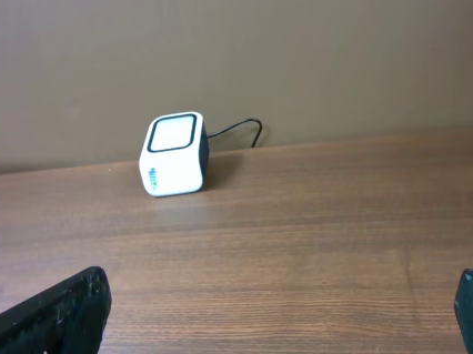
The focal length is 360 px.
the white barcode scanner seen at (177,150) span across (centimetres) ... 9.8
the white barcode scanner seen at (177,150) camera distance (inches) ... 20.5
